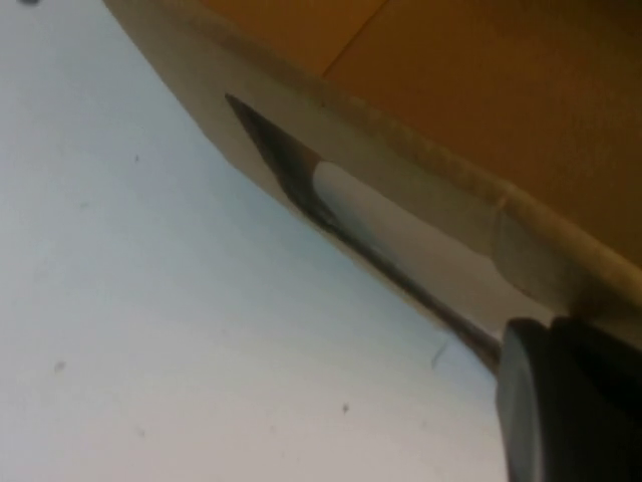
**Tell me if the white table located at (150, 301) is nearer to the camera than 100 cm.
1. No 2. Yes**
2

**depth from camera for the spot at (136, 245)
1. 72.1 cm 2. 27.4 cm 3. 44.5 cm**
3

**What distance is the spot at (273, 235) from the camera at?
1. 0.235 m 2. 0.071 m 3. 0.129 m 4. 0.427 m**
4

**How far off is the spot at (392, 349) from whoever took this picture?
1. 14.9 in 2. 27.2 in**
1

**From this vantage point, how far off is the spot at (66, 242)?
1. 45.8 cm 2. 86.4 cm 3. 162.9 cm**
1

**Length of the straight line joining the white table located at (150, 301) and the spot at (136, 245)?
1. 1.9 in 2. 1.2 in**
1

